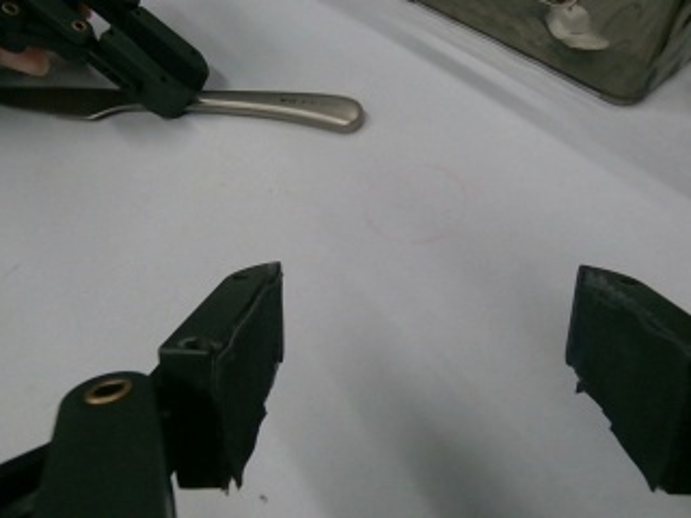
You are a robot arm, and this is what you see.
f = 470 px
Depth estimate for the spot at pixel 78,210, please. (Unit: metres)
0.211 metres, roughly.

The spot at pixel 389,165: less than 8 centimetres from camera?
No.

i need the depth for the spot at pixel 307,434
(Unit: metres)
Its depth is about 0.138 metres.

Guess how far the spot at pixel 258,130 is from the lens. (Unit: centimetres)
Roughly 21.9 centimetres.

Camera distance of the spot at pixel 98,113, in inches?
9.5 inches or so.

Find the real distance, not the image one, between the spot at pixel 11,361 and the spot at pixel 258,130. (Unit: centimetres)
I get 13.1 centimetres.

